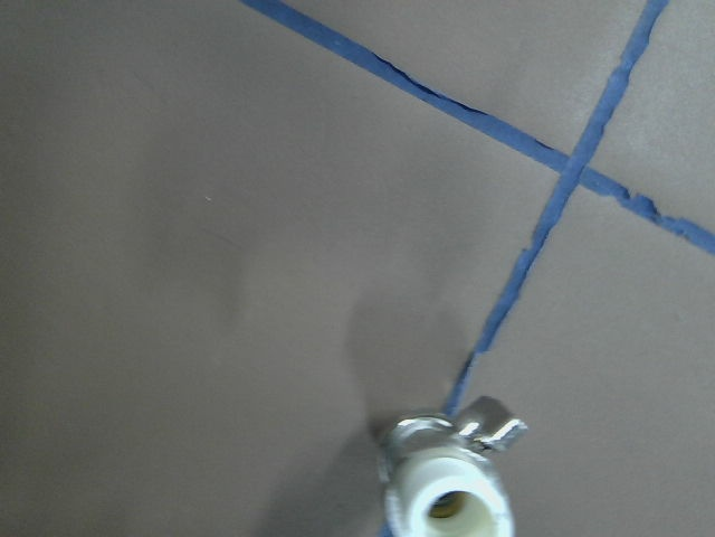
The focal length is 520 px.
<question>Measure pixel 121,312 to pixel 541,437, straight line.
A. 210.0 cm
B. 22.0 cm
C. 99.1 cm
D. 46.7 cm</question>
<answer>B. 22.0 cm</answer>
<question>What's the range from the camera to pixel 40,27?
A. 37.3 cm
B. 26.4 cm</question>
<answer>B. 26.4 cm</answer>
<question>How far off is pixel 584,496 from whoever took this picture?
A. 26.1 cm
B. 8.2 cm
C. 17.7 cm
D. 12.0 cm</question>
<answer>A. 26.1 cm</answer>
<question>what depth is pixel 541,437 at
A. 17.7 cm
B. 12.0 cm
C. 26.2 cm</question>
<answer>C. 26.2 cm</answer>
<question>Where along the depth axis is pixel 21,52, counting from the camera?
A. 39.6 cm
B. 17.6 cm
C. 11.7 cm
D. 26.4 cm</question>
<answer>D. 26.4 cm</answer>
